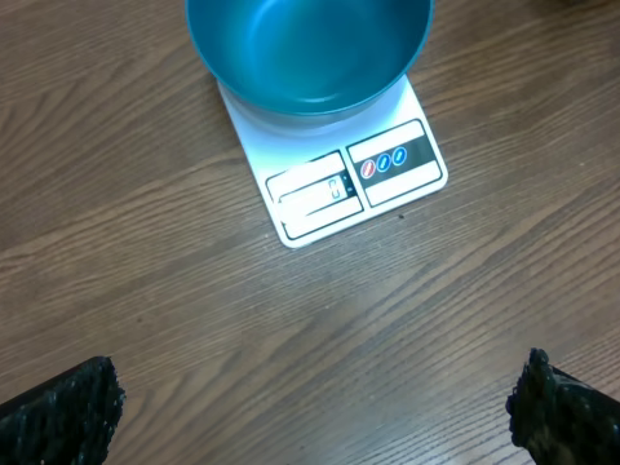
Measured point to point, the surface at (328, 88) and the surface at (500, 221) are 0.186m apart.
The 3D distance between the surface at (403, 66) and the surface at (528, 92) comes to 0.169m.
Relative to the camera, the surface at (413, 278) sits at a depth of 0.356m.
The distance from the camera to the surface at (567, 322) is 0.346m.
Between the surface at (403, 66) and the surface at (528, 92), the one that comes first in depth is the surface at (403, 66).
